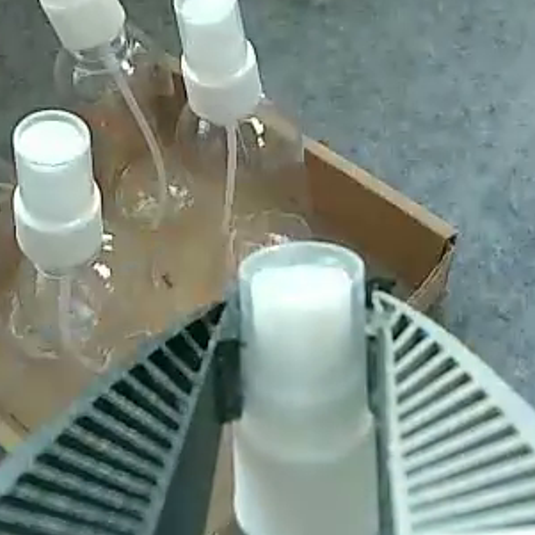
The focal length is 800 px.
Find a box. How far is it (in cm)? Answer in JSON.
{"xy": [13, 393], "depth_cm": 31.1}
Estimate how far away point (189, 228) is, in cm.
34.4
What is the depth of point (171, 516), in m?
0.094
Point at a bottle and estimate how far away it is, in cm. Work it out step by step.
Position in the image: (111, 80)
Edge pixels: (57, 84), (143, 43)
Size in the image = sqrt((143 - 57)^2 + (84 - 43)^2) = 95 px
True size ≈ 3.4 cm
Depth = focal length * true size / size in the image = 800 * 3.4 / 95 = 28.6 cm
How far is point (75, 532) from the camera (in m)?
0.086
